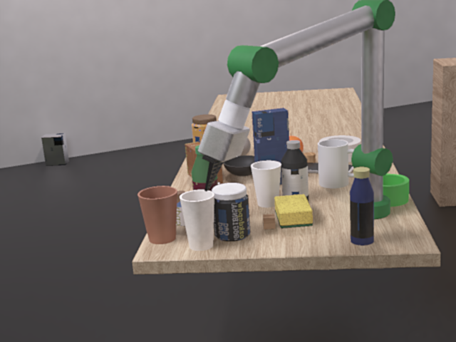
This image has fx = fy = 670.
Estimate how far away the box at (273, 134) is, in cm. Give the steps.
Actual span ≈ 8.9 cm
Edges: (253, 136), (289, 134)
Apparent span = sqrt((289 - 253)^2 + (136 - 134)^2) = 36 px
Distance = focal length * actual span / apparent span = 670 * 8.9 / 36 = 165.6 cm
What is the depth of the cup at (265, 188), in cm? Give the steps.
Actual span ≈ 10.9 cm
Edges: (265, 161), (265, 206)
Apparent span = 206 - 161 = 45 px
Distance = focal length * actual span / apparent span = 670 * 10.9 / 45 = 162.3 cm
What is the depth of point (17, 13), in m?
4.218
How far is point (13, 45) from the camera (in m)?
4.259
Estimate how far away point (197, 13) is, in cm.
462.1
